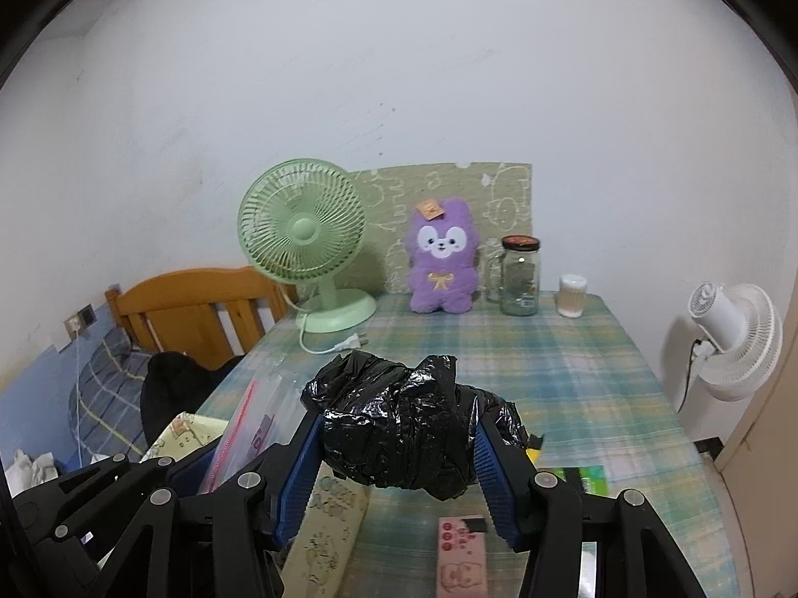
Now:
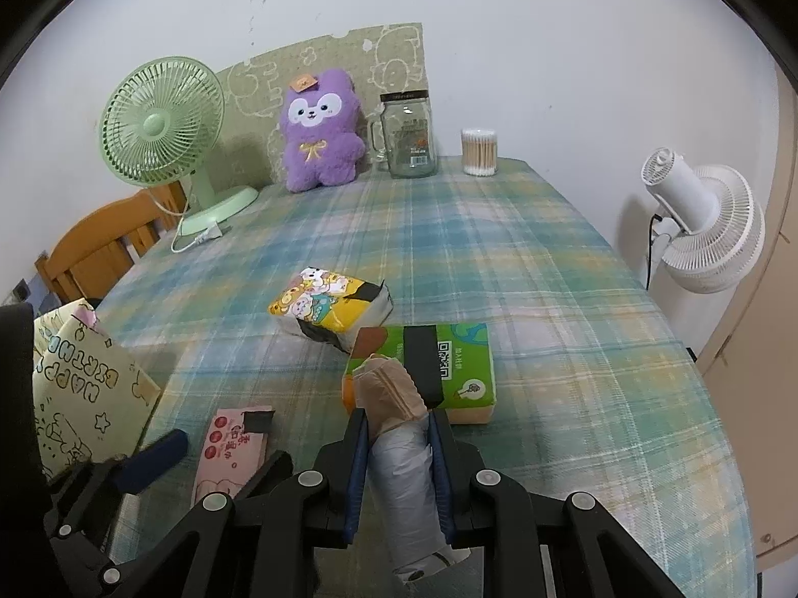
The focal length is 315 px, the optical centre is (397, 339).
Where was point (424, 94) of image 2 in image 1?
[537, 246]
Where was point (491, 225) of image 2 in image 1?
[589, 378]
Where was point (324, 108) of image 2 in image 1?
[452, 241]
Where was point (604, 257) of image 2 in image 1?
[660, 403]
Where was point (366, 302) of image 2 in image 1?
[537, 451]
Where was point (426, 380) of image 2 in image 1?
hidden
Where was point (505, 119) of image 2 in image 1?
[588, 259]
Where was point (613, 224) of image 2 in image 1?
[661, 342]
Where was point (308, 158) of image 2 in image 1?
[436, 287]
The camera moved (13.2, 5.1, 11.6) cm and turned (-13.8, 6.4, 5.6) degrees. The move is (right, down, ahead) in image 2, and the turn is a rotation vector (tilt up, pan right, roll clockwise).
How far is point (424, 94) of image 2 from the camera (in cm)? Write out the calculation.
Match in image 1: (537, 246)
Lens distortion: too large to triangulate
Estimated depth ~ 34.8 cm
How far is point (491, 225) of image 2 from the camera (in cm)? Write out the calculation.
Match in image 1: (589, 378)
Lens distortion: too large to triangulate
Estimated depth ~ 29.7 cm
